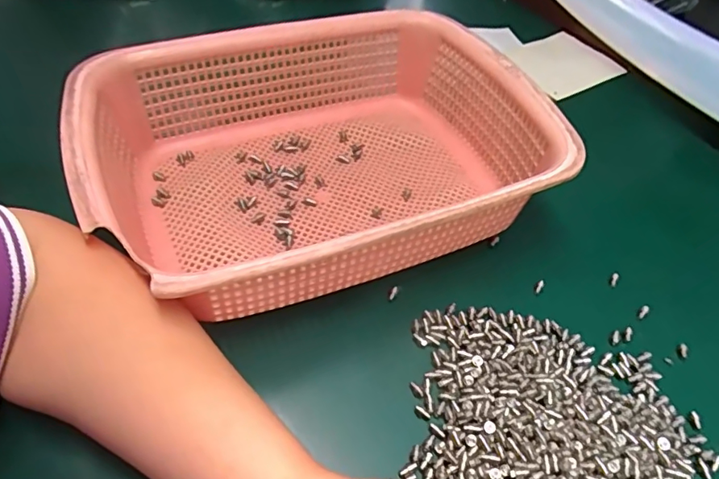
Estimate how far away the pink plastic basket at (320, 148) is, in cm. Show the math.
Edges: (72, 208), (572, 126)
Physical span ≈ 35.3 cm
Span in the image = sqrt((572 - 72)^2 + (208 - 126)^2) = 507 px
Focal length ≈ 510 px
Depth = focal length * physical span / span in the image = 510 * 35.3 / 507 = 35.5 cm
